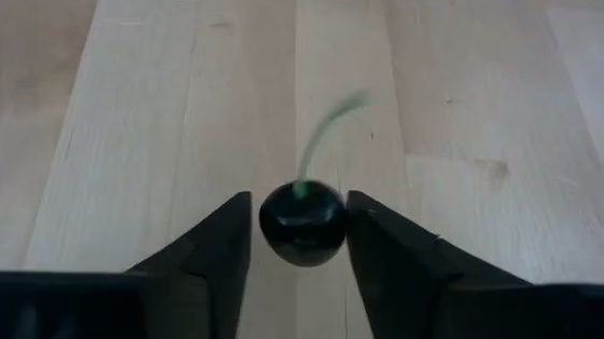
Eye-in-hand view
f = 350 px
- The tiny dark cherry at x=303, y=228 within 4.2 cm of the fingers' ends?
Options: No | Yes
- Yes
